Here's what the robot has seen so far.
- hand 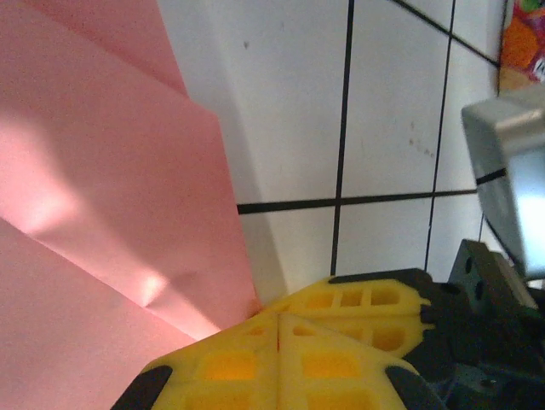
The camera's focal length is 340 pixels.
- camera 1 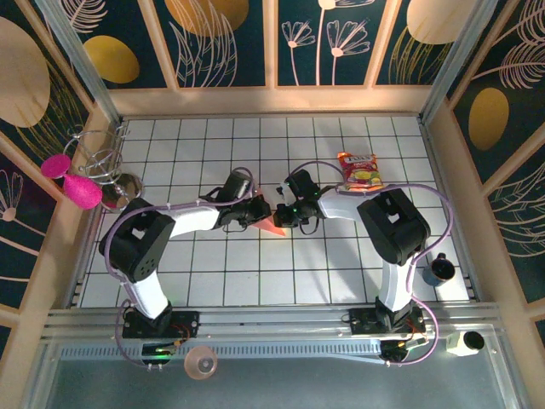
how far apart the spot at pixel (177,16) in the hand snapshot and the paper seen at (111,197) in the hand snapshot Around 0.056 m
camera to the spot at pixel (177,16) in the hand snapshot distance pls Around 0.098 m
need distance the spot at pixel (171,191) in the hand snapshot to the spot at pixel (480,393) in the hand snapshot Around 0.103 m
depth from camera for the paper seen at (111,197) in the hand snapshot Around 0.093 m
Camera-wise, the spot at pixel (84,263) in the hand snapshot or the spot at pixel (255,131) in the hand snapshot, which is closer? The spot at pixel (84,263) in the hand snapshot
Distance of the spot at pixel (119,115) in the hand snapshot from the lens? Around 0.092 m
